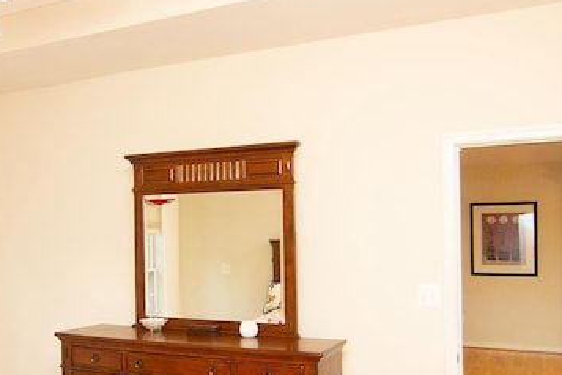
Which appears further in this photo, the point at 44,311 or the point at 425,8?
the point at 44,311

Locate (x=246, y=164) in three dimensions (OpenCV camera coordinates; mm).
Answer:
(-204, -132, 3699)

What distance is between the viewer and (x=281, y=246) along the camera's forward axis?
3632 millimetres

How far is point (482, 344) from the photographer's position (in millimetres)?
8649

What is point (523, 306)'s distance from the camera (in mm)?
8463

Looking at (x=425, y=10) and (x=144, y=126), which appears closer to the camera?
(x=425, y=10)

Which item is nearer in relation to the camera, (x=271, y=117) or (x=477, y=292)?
(x=271, y=117)

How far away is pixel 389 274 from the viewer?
344 centimetres

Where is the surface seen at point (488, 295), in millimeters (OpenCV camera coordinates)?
(2682, 1407, 8622)

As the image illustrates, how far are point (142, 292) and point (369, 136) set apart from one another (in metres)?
1.68

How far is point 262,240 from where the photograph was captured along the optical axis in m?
3.69

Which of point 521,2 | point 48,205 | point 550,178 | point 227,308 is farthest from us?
point 550,178

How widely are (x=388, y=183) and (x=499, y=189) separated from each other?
5.71 meters

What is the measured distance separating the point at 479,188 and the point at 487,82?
5.78 m

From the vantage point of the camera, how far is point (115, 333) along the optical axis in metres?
3.69

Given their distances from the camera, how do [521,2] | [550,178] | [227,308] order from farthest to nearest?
[550,178]
[227,308]
[521,2]

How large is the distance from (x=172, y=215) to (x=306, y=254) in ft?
2.90

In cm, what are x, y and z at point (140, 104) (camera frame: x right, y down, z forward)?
(-92, -54, 411)

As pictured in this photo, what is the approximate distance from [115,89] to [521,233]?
611 centimetres

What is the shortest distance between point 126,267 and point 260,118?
4.32 feet

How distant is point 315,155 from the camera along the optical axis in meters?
3.64

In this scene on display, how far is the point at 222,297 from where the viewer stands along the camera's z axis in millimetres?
3738

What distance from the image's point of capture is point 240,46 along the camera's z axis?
12.1 feet
